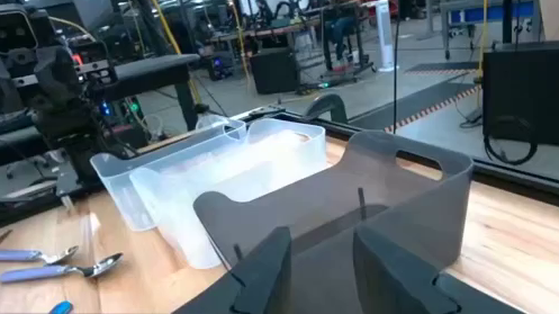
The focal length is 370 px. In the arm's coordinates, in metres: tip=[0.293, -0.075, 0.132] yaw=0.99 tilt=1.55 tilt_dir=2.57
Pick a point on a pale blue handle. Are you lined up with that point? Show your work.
Pale blue handle: pixel (45, 271)
Spot straight below the gripper: below the image
Gap right in the image ≈ -0.315 m
Gap up in the image ≈ 0.234 m
Image right, in the arm's axes = (cos(yaw), sin(yaw)) = (cos(0.99), sin(0.99)) = (0.549, 0.836)
Image up, in the arm's axes = (-sin(yaw), cos(yaw)) = (-0.836, 0.549)
Move = gap right × image right + gap up × image up = -0.315 × (0.549, 0.836) + 0.234 × (-0.836, 0.549) = (-0.369, -0.135) m
New position = tip + move = (0.293, -0.075) + (-0.369, -0.135) = (-0.076, -0.210) m
Distance to move = √((-0.369)² + (-0.135)²) = 0.393 m
Lined up (within 0.02 m)? 0.393 ≥ 0.02, so no
